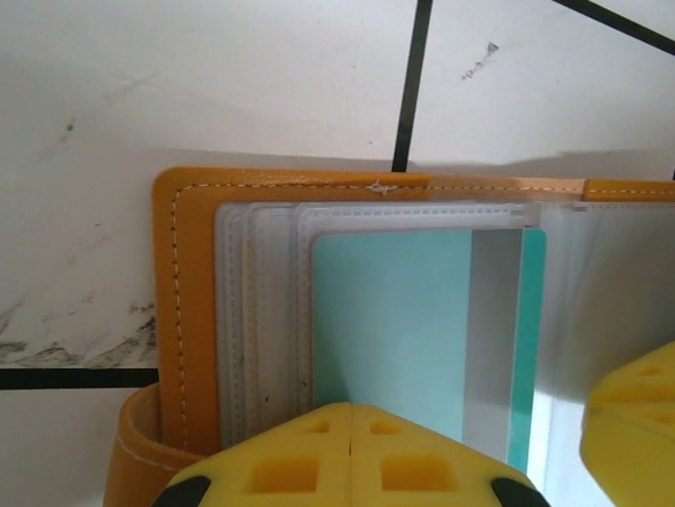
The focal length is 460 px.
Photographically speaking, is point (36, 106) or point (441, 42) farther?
point (441, 42)

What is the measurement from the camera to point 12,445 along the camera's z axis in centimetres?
8.2

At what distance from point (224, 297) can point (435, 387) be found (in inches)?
1.98

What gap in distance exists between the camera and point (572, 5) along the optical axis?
4.59 inches

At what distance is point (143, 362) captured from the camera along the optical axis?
88 mm

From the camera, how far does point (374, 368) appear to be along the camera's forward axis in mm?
96

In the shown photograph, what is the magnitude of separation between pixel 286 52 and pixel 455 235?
0.051 meters

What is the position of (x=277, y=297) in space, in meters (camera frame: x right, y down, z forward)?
(-0.012, 0.008, 0.088)

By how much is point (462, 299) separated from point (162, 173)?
0.066 m

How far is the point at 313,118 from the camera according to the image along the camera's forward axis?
0.311 feet

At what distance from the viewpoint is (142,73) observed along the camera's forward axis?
8.2cm

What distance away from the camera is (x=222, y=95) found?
8.7 centimetres

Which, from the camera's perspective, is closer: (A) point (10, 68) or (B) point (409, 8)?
(A) point (10, 68)

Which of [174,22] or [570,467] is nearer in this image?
[174,22]

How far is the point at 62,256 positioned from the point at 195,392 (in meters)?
0.034

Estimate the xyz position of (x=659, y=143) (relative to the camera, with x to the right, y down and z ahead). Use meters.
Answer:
(0.098, -0.033, 0.136)

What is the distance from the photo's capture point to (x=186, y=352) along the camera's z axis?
0.284 feet

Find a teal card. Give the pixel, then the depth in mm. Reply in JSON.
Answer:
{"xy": [392, 315], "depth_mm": 95}
